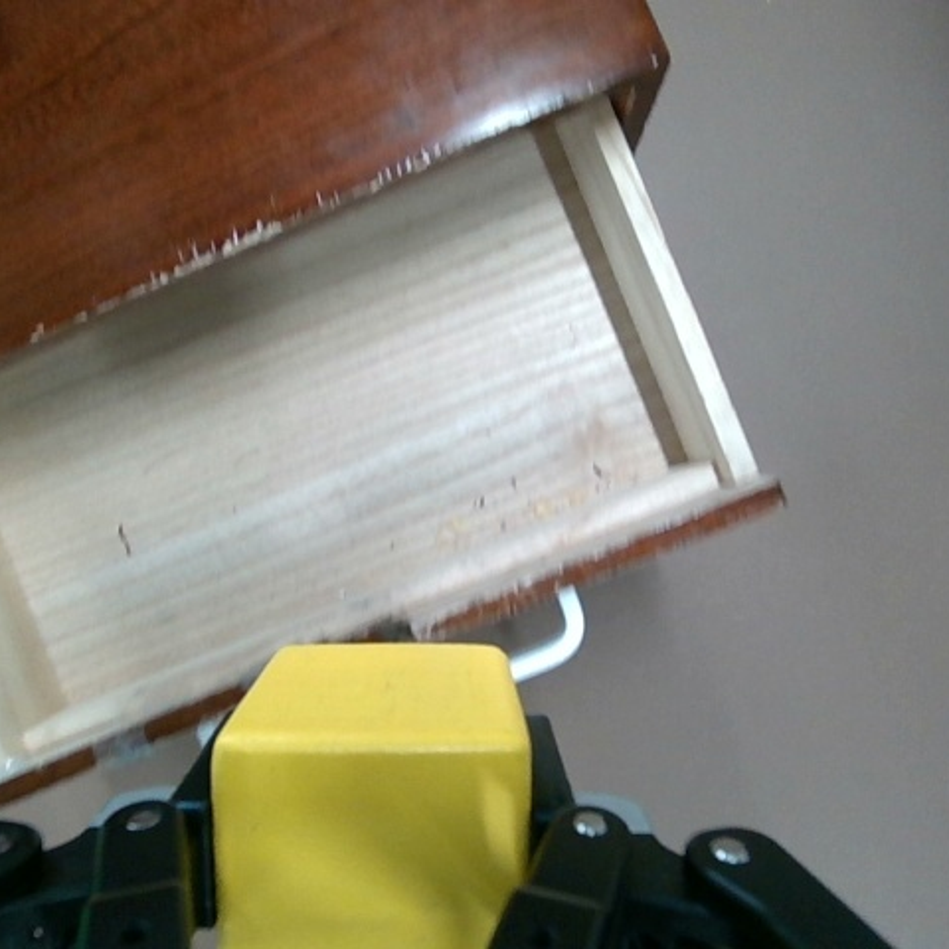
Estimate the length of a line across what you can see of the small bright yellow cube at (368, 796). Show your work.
Real span ≈ 4.7 cm
Edge pixels: (212, 796), (528, 796)
Span in pixels = 528 − 212 = 316 px
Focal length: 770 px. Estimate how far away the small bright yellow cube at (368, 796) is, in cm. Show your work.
Depth = focal length × real span ÷ span in pixels = 770 × 4.7 ÷ 316 = 11.5 cm
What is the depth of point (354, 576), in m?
0.340
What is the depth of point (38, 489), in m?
0.347
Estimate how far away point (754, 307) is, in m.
0.454
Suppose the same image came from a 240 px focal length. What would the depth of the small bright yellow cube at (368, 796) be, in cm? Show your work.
Depth = focal length × real span ÷ span in pixels = 240 × 4.7 ÷ 316 = 3.6 cm
